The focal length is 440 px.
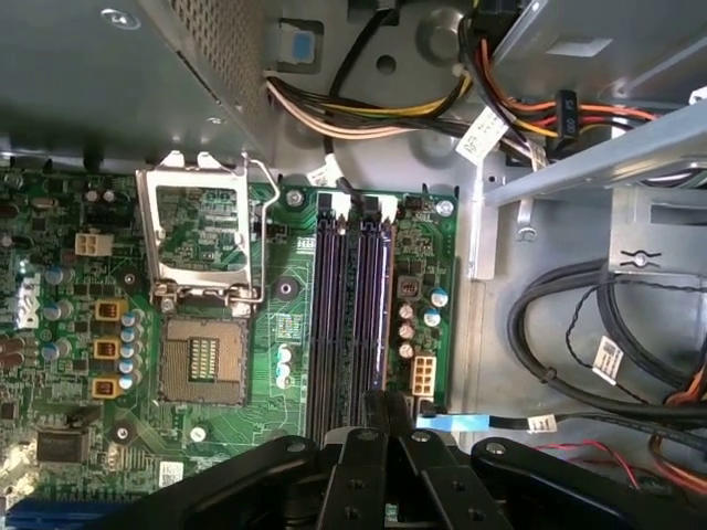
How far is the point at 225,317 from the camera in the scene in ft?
0.688

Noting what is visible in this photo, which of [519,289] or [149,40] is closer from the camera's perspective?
[149,40]

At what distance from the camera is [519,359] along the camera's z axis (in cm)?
22.2

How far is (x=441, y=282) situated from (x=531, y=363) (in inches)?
2.49

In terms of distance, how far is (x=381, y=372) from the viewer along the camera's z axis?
20.1 centimetres

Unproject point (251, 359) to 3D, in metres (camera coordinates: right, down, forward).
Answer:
(-0.050, 0.044, 0.212)

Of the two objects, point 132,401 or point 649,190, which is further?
point 132,401

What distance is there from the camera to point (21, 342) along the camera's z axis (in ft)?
0.680

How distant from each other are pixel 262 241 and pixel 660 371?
7.40 inches

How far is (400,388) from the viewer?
20.8 centimetres

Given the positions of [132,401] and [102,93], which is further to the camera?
[132,401]

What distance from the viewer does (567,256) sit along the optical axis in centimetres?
22.8

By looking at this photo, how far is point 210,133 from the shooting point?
15.6 centimetres

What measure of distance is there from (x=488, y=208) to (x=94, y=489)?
0.239 meters

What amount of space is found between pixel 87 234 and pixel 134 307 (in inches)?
1.56

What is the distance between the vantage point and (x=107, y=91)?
0.393 ft

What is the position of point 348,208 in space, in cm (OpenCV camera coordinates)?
(-0.3, -2.7, 19.3)
